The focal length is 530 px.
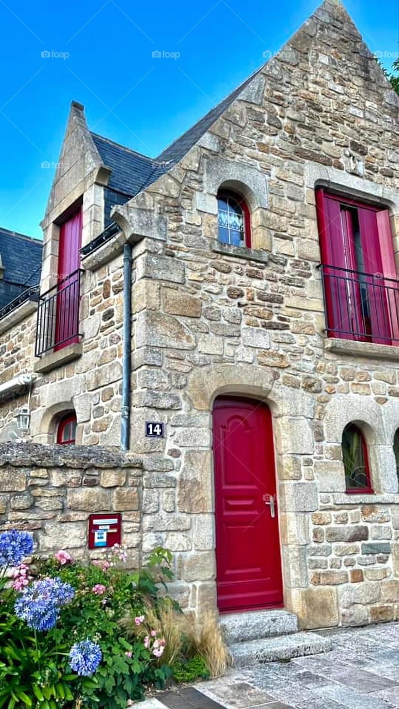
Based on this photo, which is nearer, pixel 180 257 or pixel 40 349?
pixel 180 257

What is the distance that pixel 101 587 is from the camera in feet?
11.7

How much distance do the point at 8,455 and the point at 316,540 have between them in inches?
118

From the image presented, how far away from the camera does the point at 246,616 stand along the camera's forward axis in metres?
4.68

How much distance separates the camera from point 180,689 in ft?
11.6

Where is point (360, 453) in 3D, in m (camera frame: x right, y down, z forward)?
(1.76, 1.09, 5.85)

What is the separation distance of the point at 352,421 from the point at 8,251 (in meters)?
7.68

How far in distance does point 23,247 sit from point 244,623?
8.98 meters

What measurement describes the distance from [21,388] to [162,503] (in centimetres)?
328

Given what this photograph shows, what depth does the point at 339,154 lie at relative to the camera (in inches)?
264

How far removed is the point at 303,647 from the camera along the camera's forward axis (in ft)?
14.2

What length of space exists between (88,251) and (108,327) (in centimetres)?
111

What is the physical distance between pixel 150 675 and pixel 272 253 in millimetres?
4083

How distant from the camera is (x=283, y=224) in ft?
19.6

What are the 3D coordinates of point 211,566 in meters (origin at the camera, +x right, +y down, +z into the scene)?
(0.11, 1.80, 4.53)

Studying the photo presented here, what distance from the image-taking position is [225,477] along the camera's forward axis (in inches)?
200

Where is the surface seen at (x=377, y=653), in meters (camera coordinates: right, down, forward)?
(1.44, 2.42, 4.32)

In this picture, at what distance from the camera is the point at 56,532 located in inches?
155

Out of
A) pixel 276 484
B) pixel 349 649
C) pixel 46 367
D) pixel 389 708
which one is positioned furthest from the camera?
pixel 46 367

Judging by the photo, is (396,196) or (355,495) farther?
(396,196)

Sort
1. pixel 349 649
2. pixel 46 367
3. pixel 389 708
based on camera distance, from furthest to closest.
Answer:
pixel 46 367 → pixel 349 649 → pixel 389 708

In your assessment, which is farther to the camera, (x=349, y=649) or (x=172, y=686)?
(x=349, y=649)

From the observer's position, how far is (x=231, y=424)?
5.28 meters
